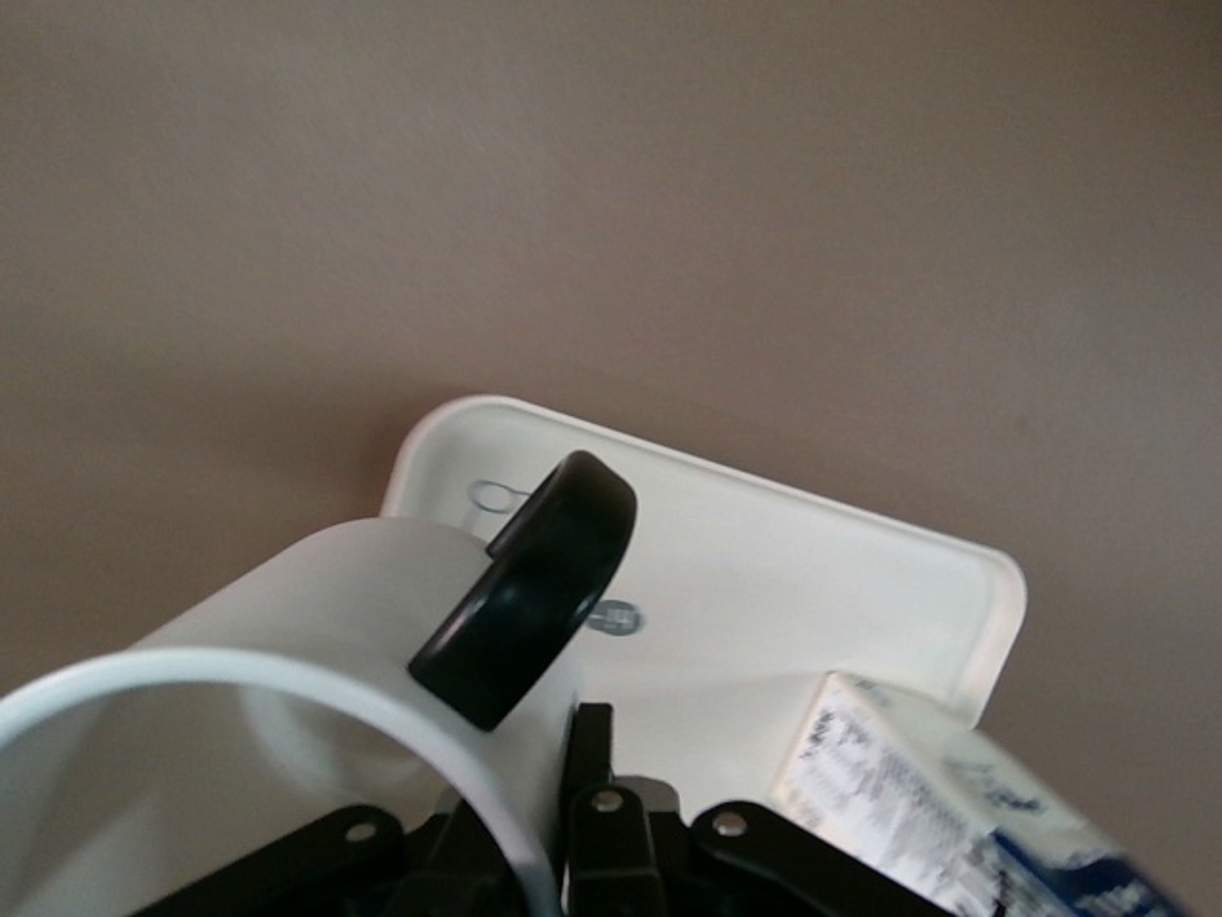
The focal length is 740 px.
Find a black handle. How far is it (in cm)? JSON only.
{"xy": [526, 593], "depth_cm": 10.3}
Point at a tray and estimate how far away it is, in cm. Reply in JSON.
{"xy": [764, 574], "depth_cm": 34.1}
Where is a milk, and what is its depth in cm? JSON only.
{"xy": [936, 803], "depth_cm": 28.8}
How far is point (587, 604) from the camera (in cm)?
10.6
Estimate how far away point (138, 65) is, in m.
0.239
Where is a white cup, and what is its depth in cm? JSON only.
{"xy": [249, 705], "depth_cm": 17.6}
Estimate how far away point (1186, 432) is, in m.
0.387
